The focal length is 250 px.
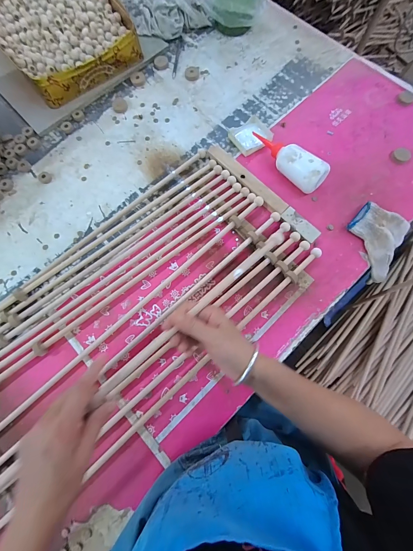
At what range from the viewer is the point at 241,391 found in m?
0.413

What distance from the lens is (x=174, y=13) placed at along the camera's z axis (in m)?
0.610

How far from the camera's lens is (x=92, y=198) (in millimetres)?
527

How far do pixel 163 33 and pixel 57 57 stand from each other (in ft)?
0.855

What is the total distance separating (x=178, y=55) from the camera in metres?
0.622

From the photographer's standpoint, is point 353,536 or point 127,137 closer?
point 353,536

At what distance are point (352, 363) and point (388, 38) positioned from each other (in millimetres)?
1554

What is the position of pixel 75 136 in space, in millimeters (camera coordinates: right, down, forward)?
(-300, -317, 569)

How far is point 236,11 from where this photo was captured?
1.867ft

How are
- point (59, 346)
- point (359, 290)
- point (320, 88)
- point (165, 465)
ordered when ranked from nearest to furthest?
point (165, 465) → point (59, 346) → point (320, 88) → point (359, 290)

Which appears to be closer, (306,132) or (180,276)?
(180,276)

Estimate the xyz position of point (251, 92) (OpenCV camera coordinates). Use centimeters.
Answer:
(10.8, -43.4, 58.9)

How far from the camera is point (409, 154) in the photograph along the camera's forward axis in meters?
0.517

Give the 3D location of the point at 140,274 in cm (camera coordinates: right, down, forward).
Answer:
(-12.7, -0.2, 47.9)

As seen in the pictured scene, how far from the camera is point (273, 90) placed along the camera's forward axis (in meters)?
0.590

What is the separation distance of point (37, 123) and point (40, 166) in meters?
0.113

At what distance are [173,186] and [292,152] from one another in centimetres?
24.5

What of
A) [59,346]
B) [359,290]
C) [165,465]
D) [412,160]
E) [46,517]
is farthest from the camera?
[359,290]

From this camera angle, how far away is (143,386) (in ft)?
1.378

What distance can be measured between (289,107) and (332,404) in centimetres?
61.0

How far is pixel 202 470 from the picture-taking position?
0.286 metres

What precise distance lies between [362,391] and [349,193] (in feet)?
1.472

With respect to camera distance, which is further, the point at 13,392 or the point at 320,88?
the point at 320,88
